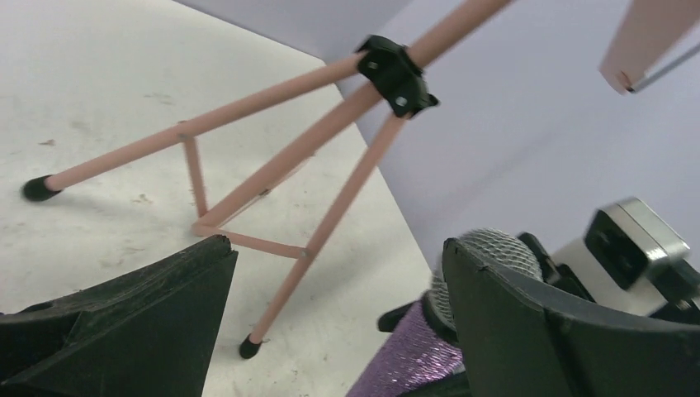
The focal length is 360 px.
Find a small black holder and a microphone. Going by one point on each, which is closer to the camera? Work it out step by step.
Small black holder: at (387, 66), depth ≈ 24.1 cm
Microphone: at (416, 360), depth ≈ 20.3 cm
Compare the depths: 20.3 < 24.1
Closer to the camera: microphone
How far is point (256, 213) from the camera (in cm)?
49.7
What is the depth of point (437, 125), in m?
0.852
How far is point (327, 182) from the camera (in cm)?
67.3
